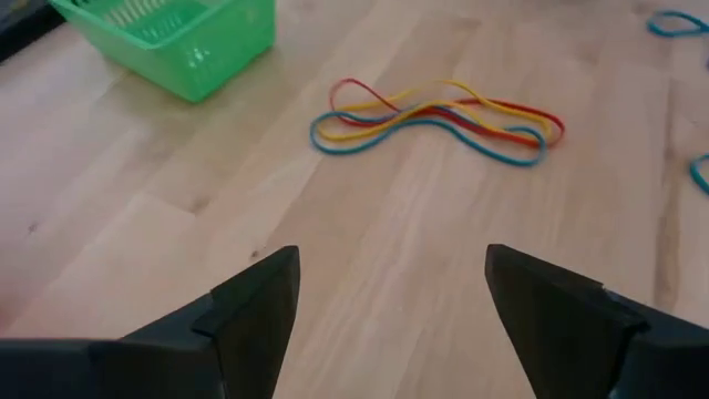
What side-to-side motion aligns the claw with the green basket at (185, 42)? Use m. 0.116 m left
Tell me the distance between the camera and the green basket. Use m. Approx. 0.217 m
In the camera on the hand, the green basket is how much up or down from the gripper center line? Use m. 0.073 m up
